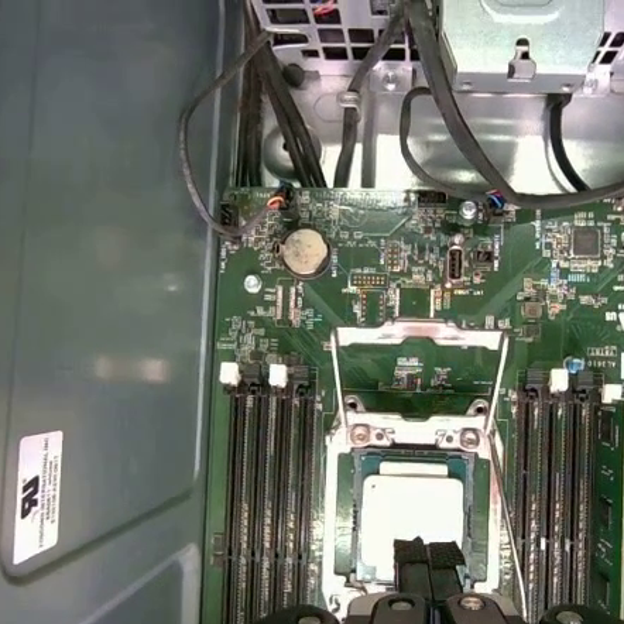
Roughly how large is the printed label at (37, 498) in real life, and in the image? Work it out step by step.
True size ≈ 3.0 cm
Opposite edges: (34, 555), (42, 434)
Size in pixels = sqrt((42 - 34)^2 + (555 - 434)^2) = 121 px
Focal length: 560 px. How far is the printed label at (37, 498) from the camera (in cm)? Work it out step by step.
Depth = focal length * true size / size in pixels = 560 * 3.0 / 121 = 13.9 cm
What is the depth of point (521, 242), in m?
0.245
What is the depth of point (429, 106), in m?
0.264
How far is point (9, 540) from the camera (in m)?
0.128
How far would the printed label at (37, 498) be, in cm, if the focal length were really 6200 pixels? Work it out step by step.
Depth = focal length * true size / size in pixels = 6200 * 3.0 / 121 = 153.7 cm
